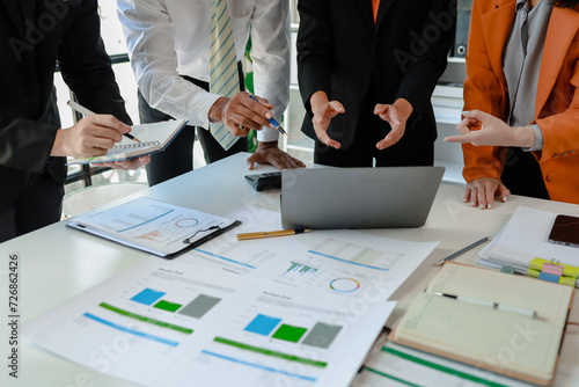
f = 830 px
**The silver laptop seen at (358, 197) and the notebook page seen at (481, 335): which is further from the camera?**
The silver laptop

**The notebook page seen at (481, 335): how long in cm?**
Approx. 22 centimetres

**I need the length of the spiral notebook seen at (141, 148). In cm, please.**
Approx. 24 centimetres

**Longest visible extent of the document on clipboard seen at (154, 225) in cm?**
Approx. 31 centimetres

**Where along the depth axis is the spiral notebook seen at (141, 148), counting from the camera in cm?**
Approx. 156 centimetres

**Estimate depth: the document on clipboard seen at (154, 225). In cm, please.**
Approx. 153 centimetres

